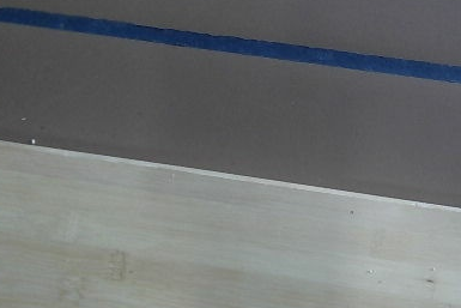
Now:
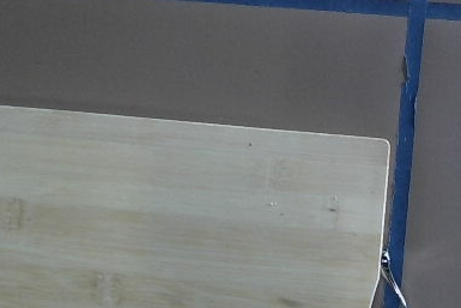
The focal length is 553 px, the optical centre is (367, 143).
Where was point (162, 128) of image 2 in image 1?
[264, 190]
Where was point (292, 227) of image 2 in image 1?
[389, 294]
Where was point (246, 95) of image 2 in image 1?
[346, 159]
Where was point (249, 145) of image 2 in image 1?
[350, 212]
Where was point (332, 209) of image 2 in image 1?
[429, 280]
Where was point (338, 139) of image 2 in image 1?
[438, 211]
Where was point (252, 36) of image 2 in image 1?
[354, 101]
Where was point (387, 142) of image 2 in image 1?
out of view
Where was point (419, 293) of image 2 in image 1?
out of view
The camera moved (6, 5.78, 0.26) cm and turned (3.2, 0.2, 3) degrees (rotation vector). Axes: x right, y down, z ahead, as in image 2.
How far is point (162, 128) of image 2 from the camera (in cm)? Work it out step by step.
In image 1: (264, 190)
Lens distortion: small
Without the rotation = (264, 190) rotated by (-3.2, -0.2, -3) degrees = (265, 227)
Shift in x = 265 - 162 = 103 px
Pixels from centre = 265 - 367 = -102 px
Depth = (focal length * move right - pixels from centre * move ahead) / shift = (553 * 6 - (-102) * 0.26) / 103 = (3318 - (-26.52)) / 103 = 3344.52 / 103 = 32.5 cm
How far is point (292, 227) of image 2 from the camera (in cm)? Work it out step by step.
In image 1: (389, 294)
Lens distortion: small
Without the rotation = (389, 294) rotated by (-3.2, -0.2, -3) degrees = (396, 326)
Shift in x = 396 - 292 = 104 px
Pixels from centre = 396 - 367 = 29 px
Depth = (focal length * move right - pixels from centre * move ahead) / shift = (553 * 6 - 29 * 0.26) / 104 = (3318 - 7.54) / 104 = 3310.46 / 104 = 31.8 cm
